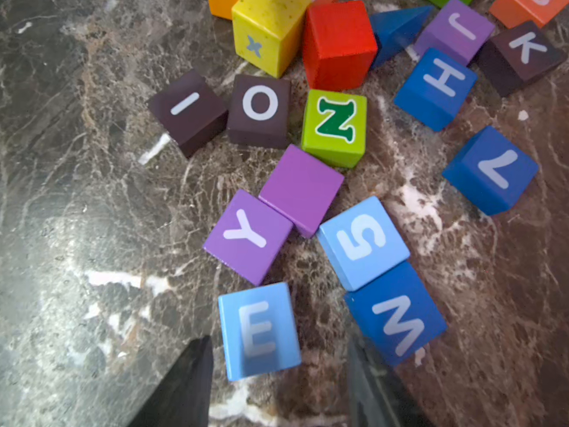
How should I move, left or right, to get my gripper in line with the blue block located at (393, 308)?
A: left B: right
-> B
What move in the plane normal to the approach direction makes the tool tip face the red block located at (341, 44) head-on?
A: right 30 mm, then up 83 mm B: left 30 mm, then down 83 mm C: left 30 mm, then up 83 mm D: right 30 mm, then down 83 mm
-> A
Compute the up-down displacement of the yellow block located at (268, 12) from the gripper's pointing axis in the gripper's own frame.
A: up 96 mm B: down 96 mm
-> A
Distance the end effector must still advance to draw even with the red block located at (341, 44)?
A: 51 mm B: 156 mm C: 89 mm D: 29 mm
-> C
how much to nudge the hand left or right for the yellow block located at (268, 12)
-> left 4 mm
